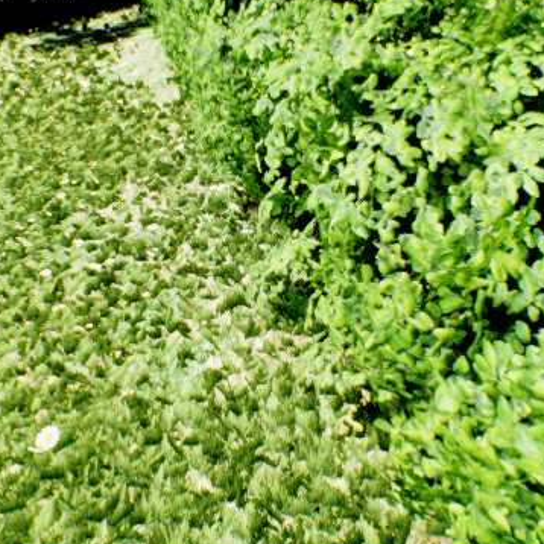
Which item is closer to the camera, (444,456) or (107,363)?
(444,456)

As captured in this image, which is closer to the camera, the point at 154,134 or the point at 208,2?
the point at 208,2

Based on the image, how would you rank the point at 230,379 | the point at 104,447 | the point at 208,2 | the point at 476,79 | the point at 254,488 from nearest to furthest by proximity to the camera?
the point at 476,79 < the point at 254,488 < the point at 104,447 < the point at 230,379 < the point at 208,2

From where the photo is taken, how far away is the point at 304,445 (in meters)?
2.07

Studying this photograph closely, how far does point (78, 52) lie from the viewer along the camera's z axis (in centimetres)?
626

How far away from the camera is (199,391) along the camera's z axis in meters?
2.40

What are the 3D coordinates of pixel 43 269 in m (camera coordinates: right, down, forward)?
(-1.51, -0.02, 3.09)

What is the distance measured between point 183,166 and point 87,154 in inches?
40.7

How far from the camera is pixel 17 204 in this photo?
363cm

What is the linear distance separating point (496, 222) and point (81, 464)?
177 cm

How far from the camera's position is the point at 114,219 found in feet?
11.5

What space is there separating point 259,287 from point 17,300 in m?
1.47

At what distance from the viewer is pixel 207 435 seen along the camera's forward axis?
2.10 m

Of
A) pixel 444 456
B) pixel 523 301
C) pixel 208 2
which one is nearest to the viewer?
pixel 444 456

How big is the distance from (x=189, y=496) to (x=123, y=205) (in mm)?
2235

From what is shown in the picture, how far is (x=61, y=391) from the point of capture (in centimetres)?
234

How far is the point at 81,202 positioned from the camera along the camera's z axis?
3582 millimetres

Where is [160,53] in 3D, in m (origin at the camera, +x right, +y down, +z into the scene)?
(-1.44, -2.80, 5.87)

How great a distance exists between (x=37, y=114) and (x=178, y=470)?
14.7 feet

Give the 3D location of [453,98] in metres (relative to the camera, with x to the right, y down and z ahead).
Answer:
(0.57, -0.56, 1.55)

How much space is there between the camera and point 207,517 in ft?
5.85

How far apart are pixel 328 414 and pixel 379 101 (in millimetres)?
1398

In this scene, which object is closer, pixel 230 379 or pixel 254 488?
pixel 254 488
